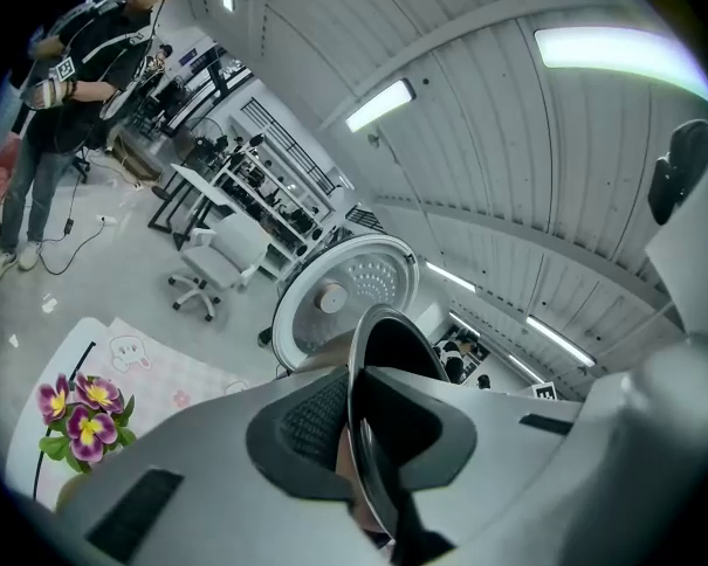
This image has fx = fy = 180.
am i right that the spot at (x=318, y=306) is further from camera than the spot at (x=471, y=270)
Return a boolean. false
So how far is the spot at (x=458, y=151) from the spot at (x=251, y=297)? No need to be exact. Don't use digits. three hundred four centimetres
When you look at this picture and think about how far things are from the camera, which would you say is nearer, the spot at (x=251, y=297) or the spot at (x=259, y=180)? the spot at (x=251, y=297)
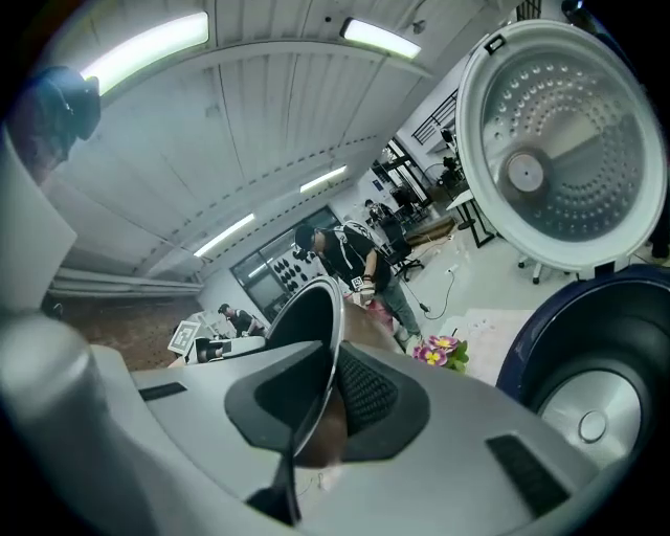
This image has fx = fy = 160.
am i right that the spot at (x=339, y=259) is further from camera than the spot at (x=343, y=125)
Return a boolean. false
So how far is the spot at (x=339, y=259) from the spot at (x=398, y=127)? No need to be exact. Don't use digits. three hundred seventy-six centimetres
When you look at this picture and think about how far things are from the camera, which would you say is nearer, the spot at (x=382, y=280) or the spot at (x=355, y=141)? the spot at (x=382, y=280)
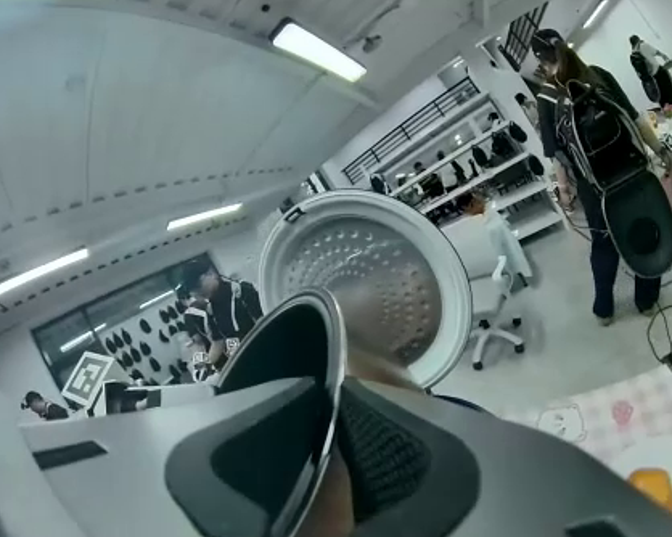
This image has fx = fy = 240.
am i right that the spot at (x=158, y=356) is further from camera than the spot at (x=531, y=373)
Return a boolean. true
So how far is the spot at (x=428, y=193) from the spot at (x=426, y=65)? No need to be exact. Don't use digits. one hundred eighty-two centimetres
When you look at this picture and think about how far things are from the camera, which would you say is nearer, the spot at (x=523, y=168) or the spot at (x=118, y=357)? the spot at (x=523, y=168)
